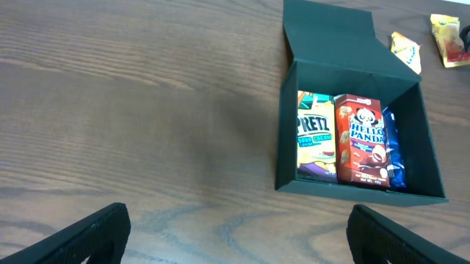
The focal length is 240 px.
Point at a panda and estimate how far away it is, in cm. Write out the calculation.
Pixel: (364, 116)
Opposite edges: (357, 113), (377, 122)
Apparent size = √((377 - 357)² + (122 - 113)²) = 22 px
Actual size ≈ 3.4 cm
Distance = focal length · actual size / apparent size = 240 · 3.4 / 22 = 37.1 cm
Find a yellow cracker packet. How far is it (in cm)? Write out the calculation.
Pixel: (405, 48)
Opposite edges: (391, 37), (419, 60)
Apparent size = √((419 - 391)² + (60 - 37)²) = 36 px
Actual size ≈ 7.1 cm
Distance = focal length · actual size / apparent size = 240 · 7.1 / 36 = 47.3 cm
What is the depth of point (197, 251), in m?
0.312
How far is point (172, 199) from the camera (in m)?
0.334
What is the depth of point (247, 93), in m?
0.412
